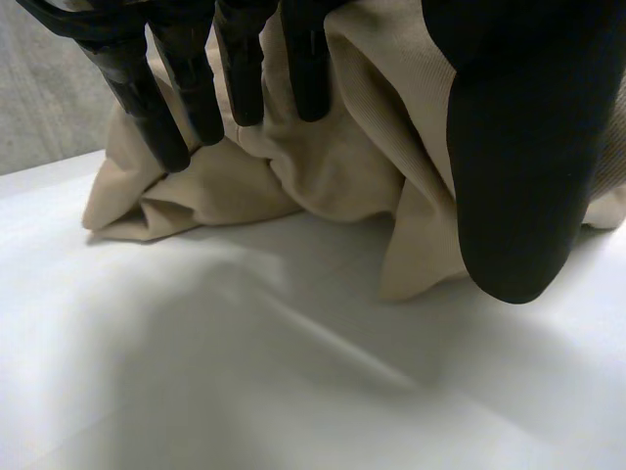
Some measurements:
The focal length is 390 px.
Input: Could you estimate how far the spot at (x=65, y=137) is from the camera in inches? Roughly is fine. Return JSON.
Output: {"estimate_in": 22}
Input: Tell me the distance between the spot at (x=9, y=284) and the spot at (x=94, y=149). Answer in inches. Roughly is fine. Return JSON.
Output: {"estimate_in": 17}
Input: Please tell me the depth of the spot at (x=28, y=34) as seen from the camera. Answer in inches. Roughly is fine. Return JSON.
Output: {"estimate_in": 20}
